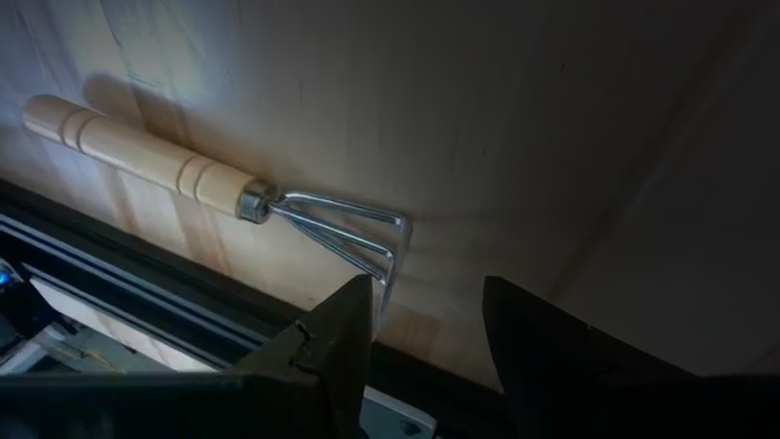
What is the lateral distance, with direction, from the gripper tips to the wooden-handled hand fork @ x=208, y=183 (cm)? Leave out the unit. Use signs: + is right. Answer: -7.6
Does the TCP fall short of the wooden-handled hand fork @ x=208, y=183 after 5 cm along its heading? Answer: no
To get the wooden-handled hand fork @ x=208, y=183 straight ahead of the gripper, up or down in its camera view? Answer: up
